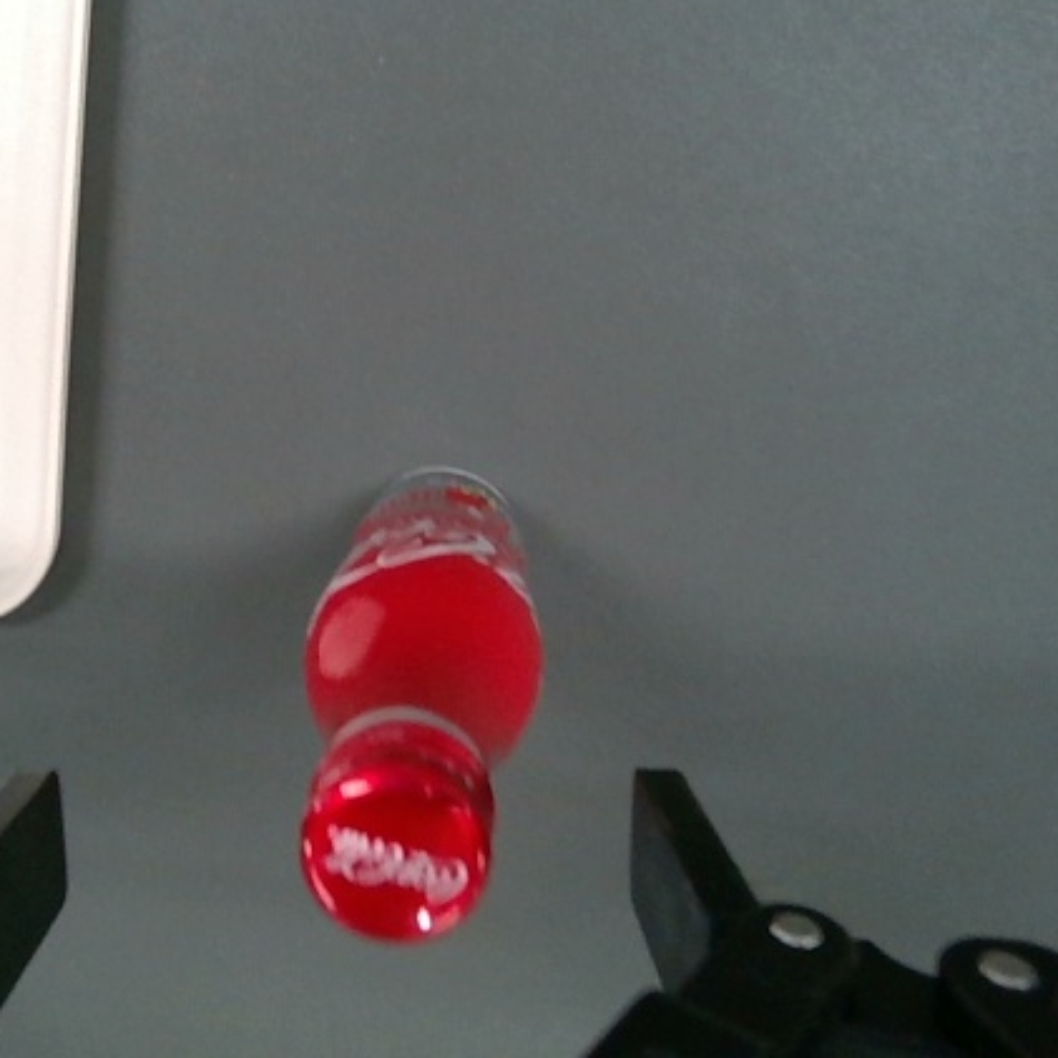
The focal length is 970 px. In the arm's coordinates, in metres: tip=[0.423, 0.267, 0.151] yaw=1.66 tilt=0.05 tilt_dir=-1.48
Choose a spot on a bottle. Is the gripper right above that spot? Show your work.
Bottle: pixel (423, 657)
Going straight down, the gripper lands at: (338, 788)
Error right in the picture: about 0.012 m
Error up in the picture: about 0.010 m
Picture right, in the arm's axes = (cos(yaw), sin(yaw)) = (cos(1.66), sin(1.66)) = (-0.089, 0.996)
Picture up, in the arm's axes = (-sin(yaw), cos(yaw)) = (-0.996, -0.089)
Move = error right * picture right + error up * picture up = 0.012 * (-0.089, 0.996) + 0.010 * (-0.996, -0.089) = (-0.011, 0.011) m
Goal = tip + move = (0.423, 0.267) + (-0.011, 0.011) = (0.412, 0.278) m
Distance to move = sqrt((-0.011)^2 + 0.011^2) = 0.016 m
Lined up (within 0.02 m)? 0.016 < 0.02, so yes
